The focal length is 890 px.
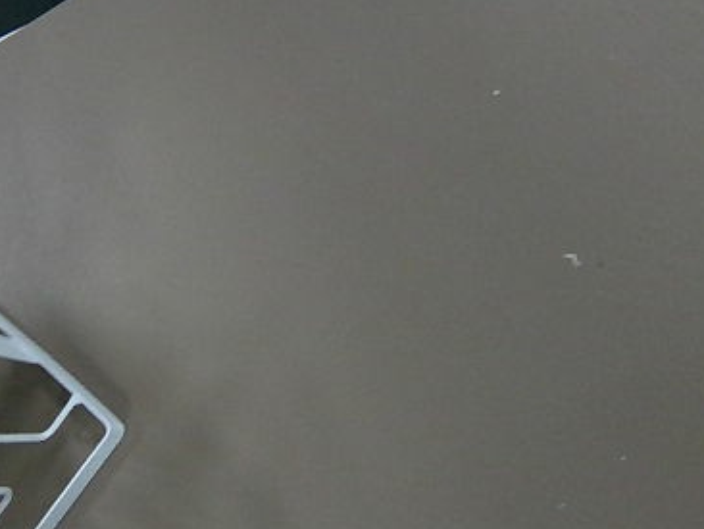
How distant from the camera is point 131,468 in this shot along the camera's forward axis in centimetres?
42.1

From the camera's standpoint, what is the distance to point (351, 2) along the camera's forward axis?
1.463ft

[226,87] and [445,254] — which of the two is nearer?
[445,254]

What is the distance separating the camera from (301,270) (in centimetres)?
42.2

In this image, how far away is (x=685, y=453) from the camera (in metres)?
0.36

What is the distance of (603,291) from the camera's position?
1.266ft

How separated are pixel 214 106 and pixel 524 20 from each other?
0.514 ft

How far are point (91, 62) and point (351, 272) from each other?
19.1 centimetres

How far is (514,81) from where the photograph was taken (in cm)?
41.6

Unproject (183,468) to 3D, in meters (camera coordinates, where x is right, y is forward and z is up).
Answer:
(-0.079, 0.415, -0.095)

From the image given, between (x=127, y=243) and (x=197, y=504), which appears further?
(x=127, y=243)

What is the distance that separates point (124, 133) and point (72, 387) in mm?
134

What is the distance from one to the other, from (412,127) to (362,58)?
0.04 meters

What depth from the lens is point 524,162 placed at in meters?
0.41

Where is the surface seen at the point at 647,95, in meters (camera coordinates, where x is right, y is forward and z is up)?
(0.129, 0.400, 0.074)

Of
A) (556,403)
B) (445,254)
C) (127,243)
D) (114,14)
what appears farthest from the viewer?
(114,14)

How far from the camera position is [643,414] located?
0.37 meters

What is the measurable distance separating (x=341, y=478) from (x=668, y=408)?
14.0 cm

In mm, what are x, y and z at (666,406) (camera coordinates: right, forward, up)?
(127, 370, -58)

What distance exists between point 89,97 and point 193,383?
168mm

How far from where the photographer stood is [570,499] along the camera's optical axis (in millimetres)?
371

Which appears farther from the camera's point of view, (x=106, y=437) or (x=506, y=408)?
(x=106, y=437)

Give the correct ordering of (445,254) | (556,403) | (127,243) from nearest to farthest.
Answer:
(556,403) < (445,254) < (127,243)
